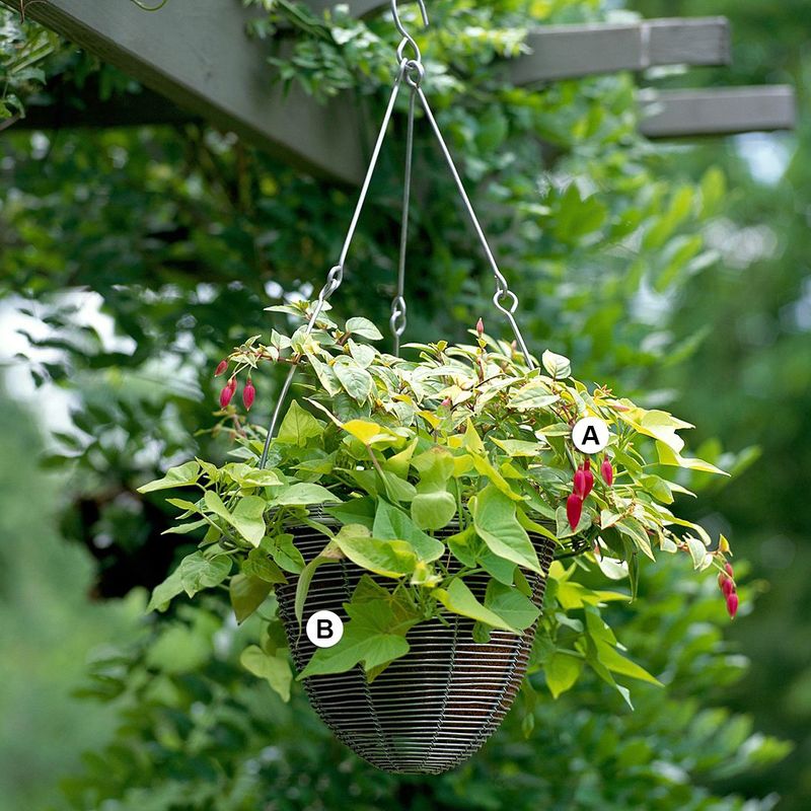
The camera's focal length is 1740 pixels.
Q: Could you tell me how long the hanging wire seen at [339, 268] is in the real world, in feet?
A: 1.5 feet
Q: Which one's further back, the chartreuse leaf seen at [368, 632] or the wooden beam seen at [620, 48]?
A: the wooden beam
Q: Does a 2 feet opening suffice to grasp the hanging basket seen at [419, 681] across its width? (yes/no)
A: yes
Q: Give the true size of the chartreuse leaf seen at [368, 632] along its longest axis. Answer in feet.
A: 0.5 feet
